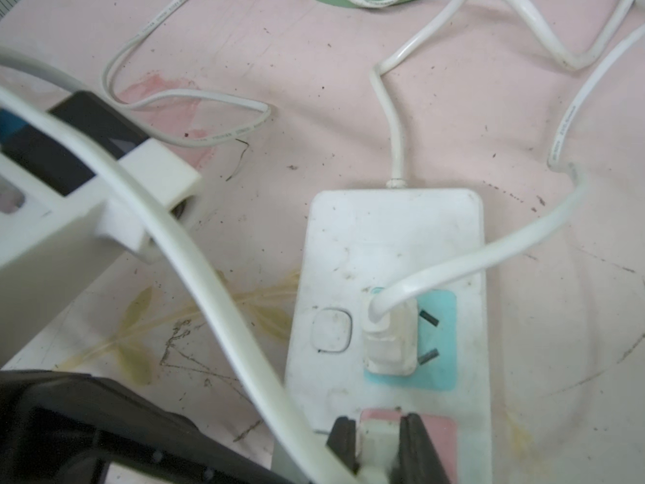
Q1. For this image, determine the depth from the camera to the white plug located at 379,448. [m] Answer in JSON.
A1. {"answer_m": 0.076}

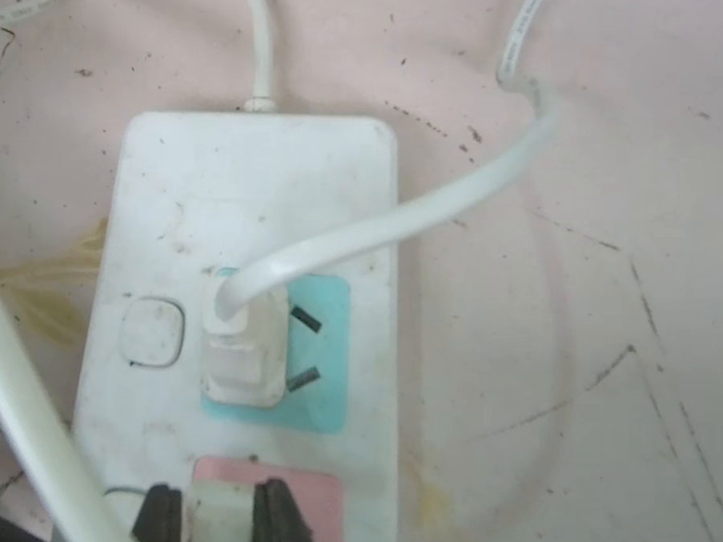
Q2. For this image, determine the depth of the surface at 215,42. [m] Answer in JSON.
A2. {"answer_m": 0.187}

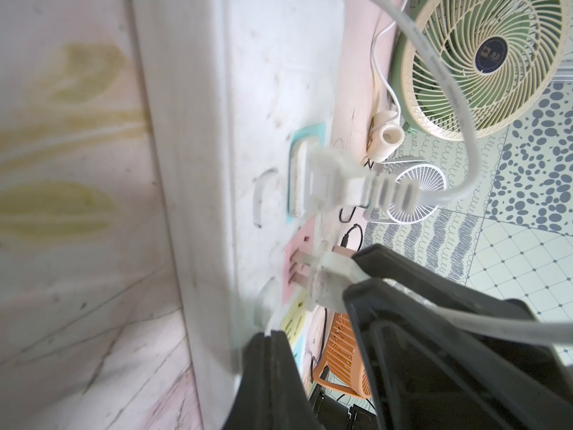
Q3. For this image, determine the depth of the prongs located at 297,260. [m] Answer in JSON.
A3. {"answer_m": 0.113}

